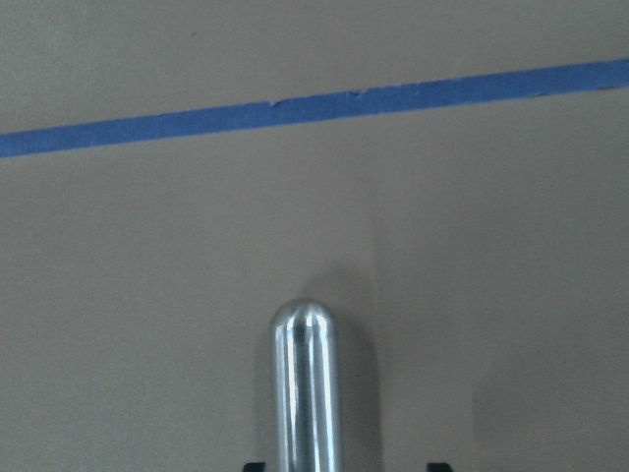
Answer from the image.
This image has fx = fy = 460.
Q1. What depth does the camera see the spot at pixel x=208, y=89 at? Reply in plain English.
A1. The estimated depth of the spot at pixel x=208, y=89 from the camera is 0.182 meters.

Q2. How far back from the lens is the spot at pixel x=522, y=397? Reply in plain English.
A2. In camera coordinates, the spot at pixel x=522, y=397 has a depth of 0.170 meters.

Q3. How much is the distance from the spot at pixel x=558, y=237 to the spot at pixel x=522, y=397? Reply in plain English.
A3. Going straight from the spot at pixel x=558, y=237 to the spot at pixel x=522, y=397 covers 0.061 meters.

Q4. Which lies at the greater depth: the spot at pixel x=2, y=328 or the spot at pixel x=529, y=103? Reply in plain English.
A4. Of the two, the spot at pixel x=2, y=328 and the spot at pixel x=529, y=103, the farther is the spot at pixel x=2, y=328.

